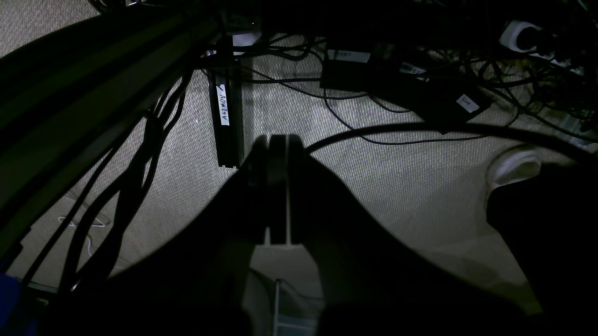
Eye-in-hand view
Of the spot at pixel [267, 76] and the spot at pixel [429, 162], the one sitting further away is the spot at pixel [429, 162].
The 3D distance between the spot at pixel [283, 65] and the spot at pixel [283, 112] comes to 11 cm.
In camera coordinates, the spot at pixel [506, 161] has a depth of 62 cm.
